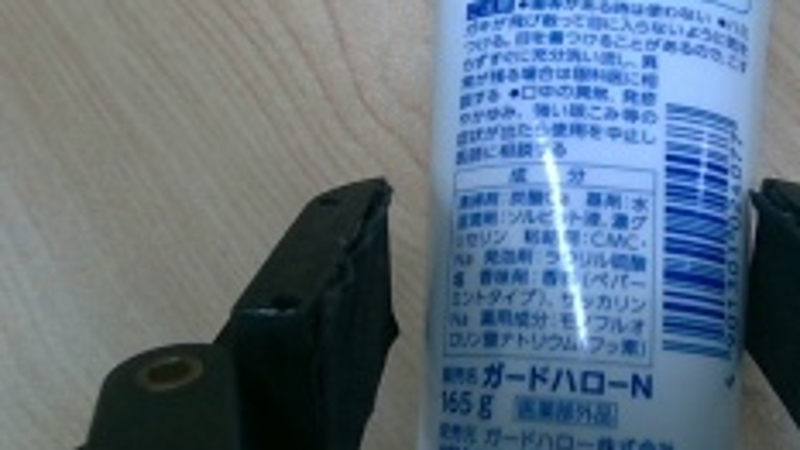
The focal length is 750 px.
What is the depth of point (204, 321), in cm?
12.4
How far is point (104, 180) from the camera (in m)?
0.128
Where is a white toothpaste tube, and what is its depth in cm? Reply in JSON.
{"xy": [588, 32], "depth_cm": 10.1}
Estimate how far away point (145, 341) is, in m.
0.124
